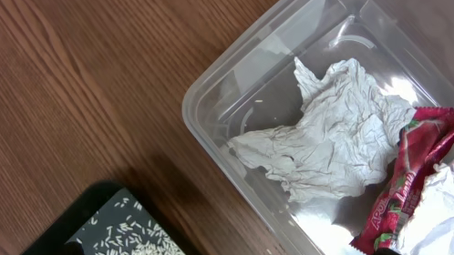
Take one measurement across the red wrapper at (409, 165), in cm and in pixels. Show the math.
Physical size ≈ 13.0 cm
Opposite edges: (361, 250), (444, 107)
Apparent size = sqrt((444 - 361)^2 + (250 - 107)^2) = 165 px
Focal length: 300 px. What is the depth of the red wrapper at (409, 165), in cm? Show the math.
Distance = focal length * physical size / apparent size = 300 * 13.0 / 165 = 23.6 cm
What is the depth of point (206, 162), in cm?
28.1
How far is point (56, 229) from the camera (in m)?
0.286
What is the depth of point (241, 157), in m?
0.252
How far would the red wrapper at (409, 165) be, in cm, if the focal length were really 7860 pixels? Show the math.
Distance = focal length * physical size / apparent size = 7860 * 13.0 / 165 = 619.3 cm
